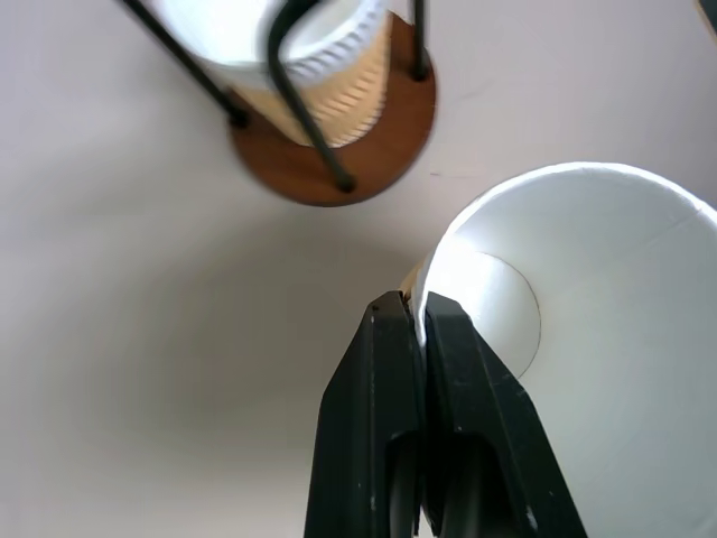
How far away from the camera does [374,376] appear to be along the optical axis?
0.07m

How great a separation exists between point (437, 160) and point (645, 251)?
5.41 inches

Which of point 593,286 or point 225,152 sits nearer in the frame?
point 593,286

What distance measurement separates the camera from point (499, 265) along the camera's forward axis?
14.0 centimetres

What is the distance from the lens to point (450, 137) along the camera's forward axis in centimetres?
21.6

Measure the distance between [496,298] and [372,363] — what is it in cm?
8.9

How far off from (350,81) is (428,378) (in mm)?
119

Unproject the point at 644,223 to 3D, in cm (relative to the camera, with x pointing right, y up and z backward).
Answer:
(5.5, 0.9, -8.4)

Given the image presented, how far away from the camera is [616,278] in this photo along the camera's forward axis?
0.344 feet

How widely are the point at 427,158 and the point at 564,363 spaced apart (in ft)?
0.40

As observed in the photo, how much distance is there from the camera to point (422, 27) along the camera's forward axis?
192 mm

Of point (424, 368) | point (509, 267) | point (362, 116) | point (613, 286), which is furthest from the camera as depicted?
point (362, 116)

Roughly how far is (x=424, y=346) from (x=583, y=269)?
0.07 metres

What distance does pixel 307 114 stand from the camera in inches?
5.89

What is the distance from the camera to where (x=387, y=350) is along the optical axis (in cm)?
6.9

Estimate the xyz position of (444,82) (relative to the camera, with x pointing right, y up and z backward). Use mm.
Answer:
(42, 94, -218)

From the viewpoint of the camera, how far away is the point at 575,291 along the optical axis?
0.412 ft

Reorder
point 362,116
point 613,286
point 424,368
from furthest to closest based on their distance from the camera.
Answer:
1. point 362,116
2. point 613,286
3. point 424,368

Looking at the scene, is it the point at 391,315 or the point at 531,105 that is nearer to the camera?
the point at 391,315

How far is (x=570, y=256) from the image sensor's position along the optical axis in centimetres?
11.6

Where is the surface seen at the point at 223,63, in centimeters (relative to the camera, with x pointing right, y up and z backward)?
(-4.0, 6.1, -12.8)
